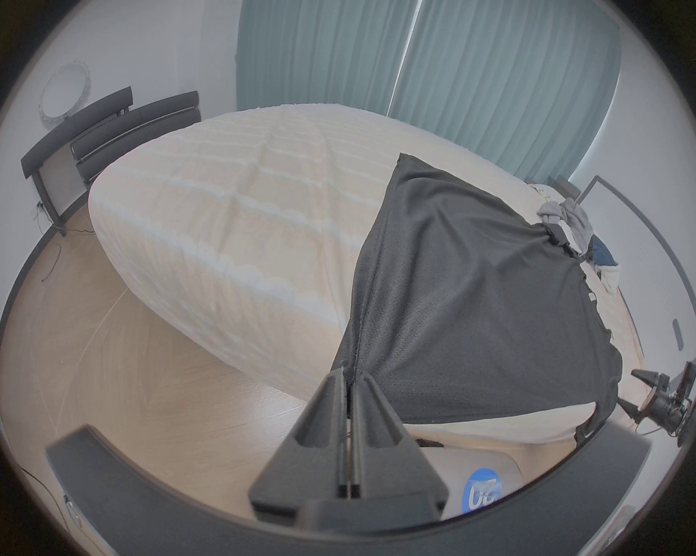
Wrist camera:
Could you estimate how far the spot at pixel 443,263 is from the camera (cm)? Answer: 16.6
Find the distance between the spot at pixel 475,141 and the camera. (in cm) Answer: 110.9
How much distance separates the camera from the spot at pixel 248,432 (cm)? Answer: 35.4
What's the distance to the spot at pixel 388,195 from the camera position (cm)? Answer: 23.3
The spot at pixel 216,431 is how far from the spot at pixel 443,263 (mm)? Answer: 603
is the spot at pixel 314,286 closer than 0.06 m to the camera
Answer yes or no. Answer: no
